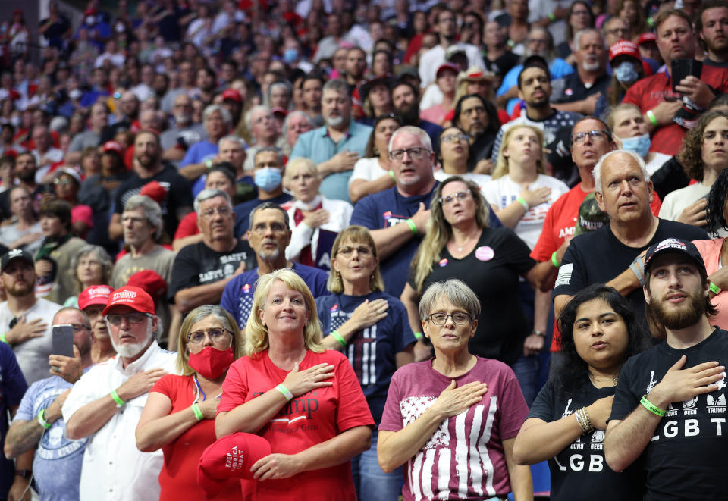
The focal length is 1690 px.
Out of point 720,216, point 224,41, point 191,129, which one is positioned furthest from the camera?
point 224,41

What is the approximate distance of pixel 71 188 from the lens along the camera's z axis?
18.0 meters

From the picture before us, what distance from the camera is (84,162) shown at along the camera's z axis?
20.0m

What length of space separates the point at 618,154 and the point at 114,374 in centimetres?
318

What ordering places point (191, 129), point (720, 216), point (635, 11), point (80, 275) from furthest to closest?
point (191, 129) → point (635, 11) → point (80, 275) → point (720, 216)

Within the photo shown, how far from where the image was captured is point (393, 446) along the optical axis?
7.14m

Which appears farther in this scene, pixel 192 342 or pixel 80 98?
pixel 80 98

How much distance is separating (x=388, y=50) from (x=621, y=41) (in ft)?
21.5

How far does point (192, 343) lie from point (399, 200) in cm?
322

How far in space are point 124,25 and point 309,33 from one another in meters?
8.81

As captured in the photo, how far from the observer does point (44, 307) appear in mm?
13164

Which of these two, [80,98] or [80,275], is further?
[80,98]

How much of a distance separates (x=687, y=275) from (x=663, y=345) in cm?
28

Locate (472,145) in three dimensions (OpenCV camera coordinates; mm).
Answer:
(902, -867, 13977)

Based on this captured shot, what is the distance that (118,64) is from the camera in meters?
33.0

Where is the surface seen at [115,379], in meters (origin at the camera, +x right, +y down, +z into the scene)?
(-1.40, 0.73, 9.51)

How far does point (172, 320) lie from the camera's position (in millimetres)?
12305

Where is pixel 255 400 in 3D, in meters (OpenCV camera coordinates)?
(-0.47, 0.66, 7.39)

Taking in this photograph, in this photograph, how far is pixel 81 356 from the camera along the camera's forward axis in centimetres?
1098

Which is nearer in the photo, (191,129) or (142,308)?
(142,308)

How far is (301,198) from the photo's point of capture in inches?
489

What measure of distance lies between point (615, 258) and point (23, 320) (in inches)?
247

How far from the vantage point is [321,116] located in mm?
18500
